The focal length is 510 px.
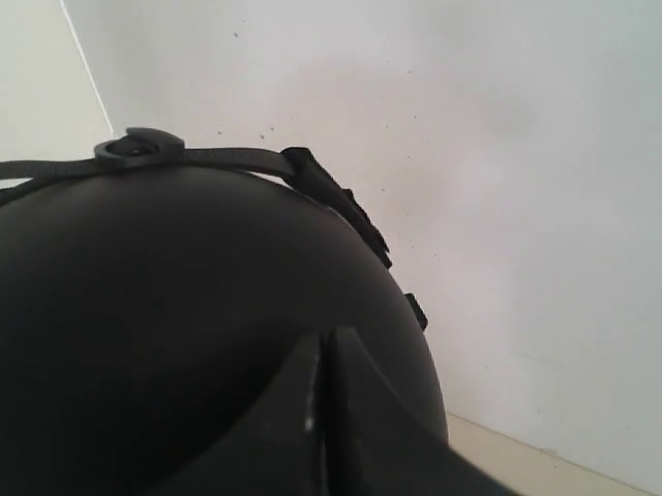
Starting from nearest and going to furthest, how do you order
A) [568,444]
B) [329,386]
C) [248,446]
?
[248,446] → [329,386] → [568,444]

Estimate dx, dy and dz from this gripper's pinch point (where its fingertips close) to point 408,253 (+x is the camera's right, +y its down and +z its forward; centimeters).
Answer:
(9.9, 0.2, 52.4)

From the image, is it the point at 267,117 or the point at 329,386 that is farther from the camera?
the point at 267,117

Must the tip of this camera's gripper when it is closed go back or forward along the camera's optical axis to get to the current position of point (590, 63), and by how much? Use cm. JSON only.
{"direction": "forward", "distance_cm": 29.6}

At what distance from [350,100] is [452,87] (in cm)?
12.6

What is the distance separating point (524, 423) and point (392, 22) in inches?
20.59

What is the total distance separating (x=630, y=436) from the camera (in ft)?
1.897

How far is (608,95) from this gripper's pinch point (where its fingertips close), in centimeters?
40.2

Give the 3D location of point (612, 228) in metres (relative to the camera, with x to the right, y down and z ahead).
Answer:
(0.263, 0.002, 0.479)

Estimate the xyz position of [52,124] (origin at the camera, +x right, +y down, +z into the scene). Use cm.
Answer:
(-47.2, -17.4, 87.5)

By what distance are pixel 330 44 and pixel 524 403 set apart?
49.8 cm

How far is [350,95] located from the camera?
0.575 m

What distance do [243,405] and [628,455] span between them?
0.644 m

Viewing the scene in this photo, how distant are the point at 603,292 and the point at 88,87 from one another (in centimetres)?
85.0

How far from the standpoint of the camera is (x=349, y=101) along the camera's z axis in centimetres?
58.0

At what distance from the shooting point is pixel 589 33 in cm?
40.5

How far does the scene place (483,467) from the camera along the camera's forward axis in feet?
2.267

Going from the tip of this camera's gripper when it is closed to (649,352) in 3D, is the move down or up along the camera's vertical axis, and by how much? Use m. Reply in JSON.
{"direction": "down", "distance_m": 0.095}

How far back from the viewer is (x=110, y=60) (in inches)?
32.53

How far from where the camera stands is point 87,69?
34.91 inches

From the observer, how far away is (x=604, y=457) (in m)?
0.616

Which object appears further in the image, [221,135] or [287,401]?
[221,135]

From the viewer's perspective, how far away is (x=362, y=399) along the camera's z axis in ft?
0.276

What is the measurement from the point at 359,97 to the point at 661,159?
11.56 inches

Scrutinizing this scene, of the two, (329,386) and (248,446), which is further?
(329,386)

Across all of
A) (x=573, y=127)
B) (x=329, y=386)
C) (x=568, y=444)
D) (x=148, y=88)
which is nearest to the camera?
(x=329, y=386)

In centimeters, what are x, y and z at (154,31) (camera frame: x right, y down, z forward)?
(-24.6, -27.4, 72.2)
